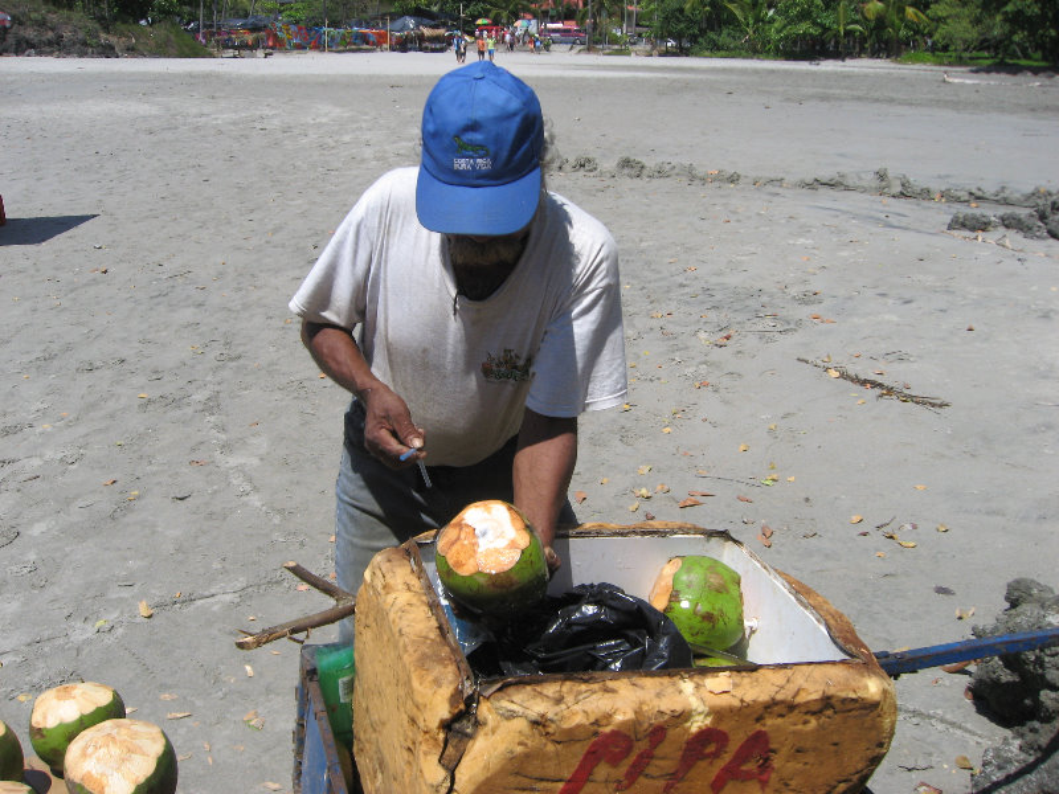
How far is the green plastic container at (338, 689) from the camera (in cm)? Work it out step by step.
Opposite edges: (340, 643), (340, 742)
True size ≈ 21.8 cm
Apparent size = 742 - 643 = 99 px
Focal length ≈ 950 px
Distance = focal length × true size / apparent size = 950 × 21.8 / 99 = 209.2 cm
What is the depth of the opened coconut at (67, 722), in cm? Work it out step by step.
Opposite edges: (37, 757), (111, 687)
True size ≈ 24.9 cm
Apparent size = √((111 - 37)² + (757 - 687)²) = 102 px
Distance = focal length × true size / apparent size = 950 × 24.9 / 102 = 231.9 cm
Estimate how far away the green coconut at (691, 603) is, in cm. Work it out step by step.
Opposite edges: (692, 555), (692, 649)
True size ≈ 19.9 cm
Apparent size = 649 - 555 = 94 px
Distance = focal length × true size / apparent size = 950 × 19.9 / 94 = 201.1 cm
